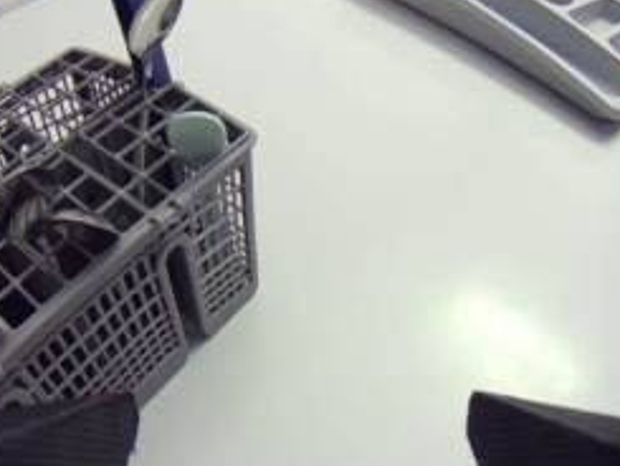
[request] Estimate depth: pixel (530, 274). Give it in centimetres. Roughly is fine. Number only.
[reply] 36
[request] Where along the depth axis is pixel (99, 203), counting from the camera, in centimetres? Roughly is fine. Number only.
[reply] 25
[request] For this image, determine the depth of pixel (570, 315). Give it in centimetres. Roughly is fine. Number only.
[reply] 34
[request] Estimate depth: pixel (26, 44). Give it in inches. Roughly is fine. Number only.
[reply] 21
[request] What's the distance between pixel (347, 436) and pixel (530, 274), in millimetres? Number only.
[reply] 165
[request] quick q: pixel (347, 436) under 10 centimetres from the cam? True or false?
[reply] False
